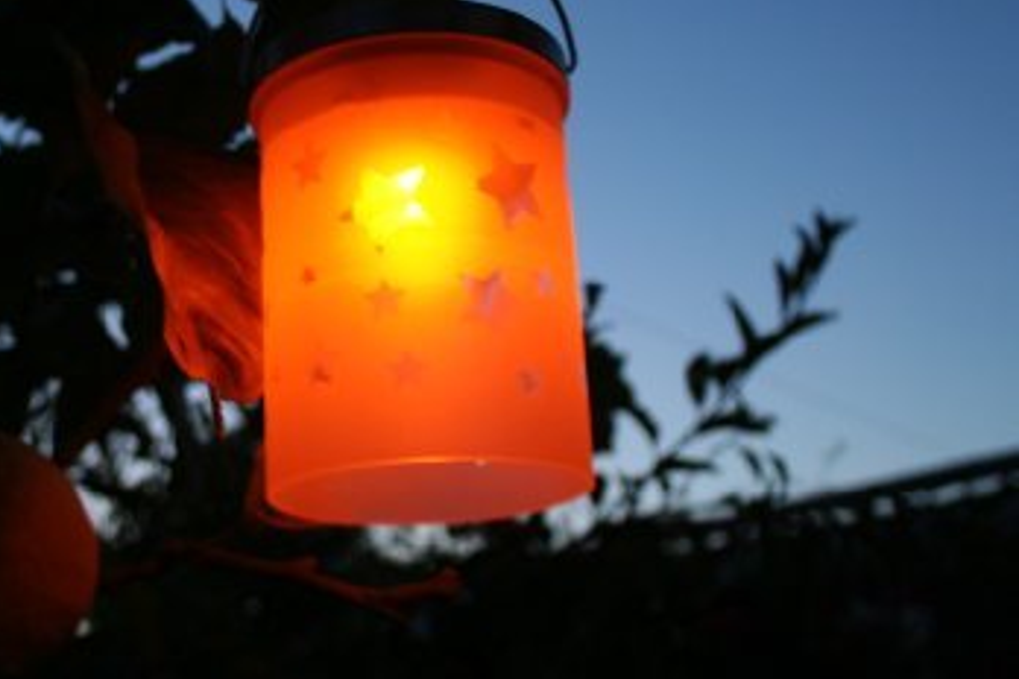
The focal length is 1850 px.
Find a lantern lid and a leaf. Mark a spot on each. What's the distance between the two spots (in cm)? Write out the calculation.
Lantern lid: at (405, 24), depth ≈ 49.3 cm
Leaf: at (191, 244), depth ≈ 47.9 cm
Difference across the image ≈ 8.1 cm
Depth difference = 49.3 − 47.9 = 1.4 cm
Distance = √(difference across the image² + depth difference²) = √(8.1² + 1.4²) = 8.2 cm
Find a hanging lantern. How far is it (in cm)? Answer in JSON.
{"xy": [417, 270], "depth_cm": 50.0}
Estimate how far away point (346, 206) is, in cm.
50.8
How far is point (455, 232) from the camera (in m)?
0.502
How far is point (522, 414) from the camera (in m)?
0.489
